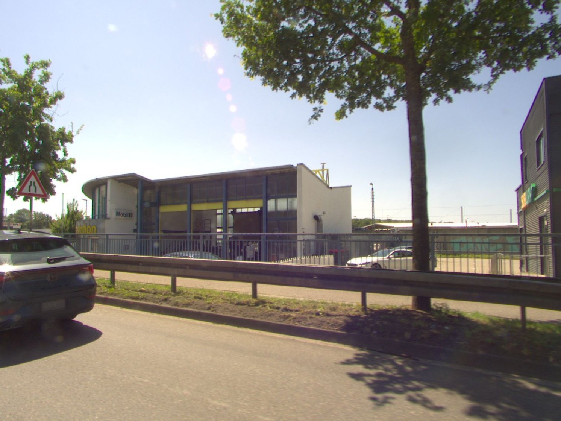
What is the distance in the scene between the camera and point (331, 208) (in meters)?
27.2

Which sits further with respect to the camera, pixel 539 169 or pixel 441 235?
pixel 539 169

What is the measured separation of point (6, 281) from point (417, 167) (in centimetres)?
552

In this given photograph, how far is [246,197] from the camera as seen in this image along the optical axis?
24.5m

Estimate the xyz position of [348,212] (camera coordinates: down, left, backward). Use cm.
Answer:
(17, -568, -3115)

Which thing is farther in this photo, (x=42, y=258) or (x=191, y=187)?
(x=191, y=187)

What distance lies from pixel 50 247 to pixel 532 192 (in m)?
18.0

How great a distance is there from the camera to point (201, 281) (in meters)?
9.85

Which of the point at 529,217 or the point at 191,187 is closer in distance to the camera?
the point at 529,217

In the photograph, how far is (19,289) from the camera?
14.2 feet

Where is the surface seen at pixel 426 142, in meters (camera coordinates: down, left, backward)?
(-0.94, -2.10, -5.41)

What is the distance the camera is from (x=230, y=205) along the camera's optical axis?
24947 mm

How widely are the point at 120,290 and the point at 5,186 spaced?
286 inches

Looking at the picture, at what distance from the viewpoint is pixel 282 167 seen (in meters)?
22.3

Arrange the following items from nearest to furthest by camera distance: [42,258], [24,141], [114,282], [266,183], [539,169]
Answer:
[42,258]
[114,282]
[24,141]
[539,169]
[266,183]

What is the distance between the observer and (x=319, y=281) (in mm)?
5512

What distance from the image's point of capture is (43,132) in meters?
10.8

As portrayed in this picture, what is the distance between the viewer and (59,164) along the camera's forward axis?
13.1 m

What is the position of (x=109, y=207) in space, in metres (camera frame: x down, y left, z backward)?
(-0.20, 12.53, -26.66)

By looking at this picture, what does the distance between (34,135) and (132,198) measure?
18087 millimetres

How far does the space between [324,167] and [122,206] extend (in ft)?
51.0

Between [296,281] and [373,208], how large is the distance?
50.7 meters

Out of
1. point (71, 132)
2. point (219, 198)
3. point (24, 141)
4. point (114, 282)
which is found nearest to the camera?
point (114, 282)
